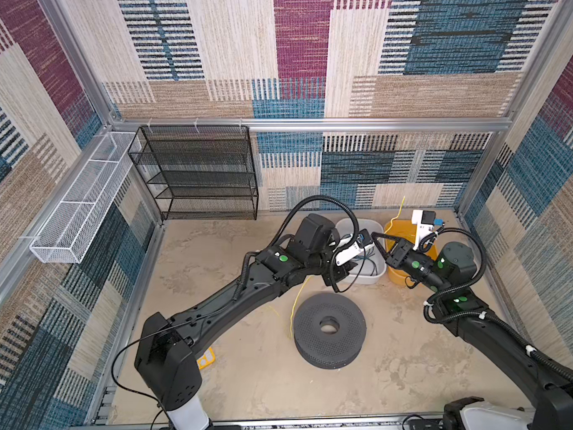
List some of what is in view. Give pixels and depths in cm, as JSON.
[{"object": "dark grey foam spool", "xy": [317, 348], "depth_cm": 82.4}, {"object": "black wire shelf rack", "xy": [191, 172], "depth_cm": 112.3}, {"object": "white wire mesh basket", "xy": [66, 237], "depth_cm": 70.9}]
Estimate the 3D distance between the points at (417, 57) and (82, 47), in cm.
87.6
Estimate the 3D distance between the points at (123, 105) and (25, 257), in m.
0.530
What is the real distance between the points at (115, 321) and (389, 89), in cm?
107.0
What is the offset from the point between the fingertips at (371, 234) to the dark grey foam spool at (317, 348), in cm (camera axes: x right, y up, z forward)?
-12.6, -29.7, 6.4
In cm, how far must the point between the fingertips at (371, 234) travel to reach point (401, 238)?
7.7
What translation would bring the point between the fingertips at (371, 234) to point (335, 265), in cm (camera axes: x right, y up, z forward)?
-9.7, -7.1, -7.4
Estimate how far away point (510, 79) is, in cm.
90.4
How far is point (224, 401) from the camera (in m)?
0.807
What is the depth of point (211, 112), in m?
0.954
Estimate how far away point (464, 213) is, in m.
1.273
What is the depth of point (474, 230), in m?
1.220
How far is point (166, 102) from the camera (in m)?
0.924
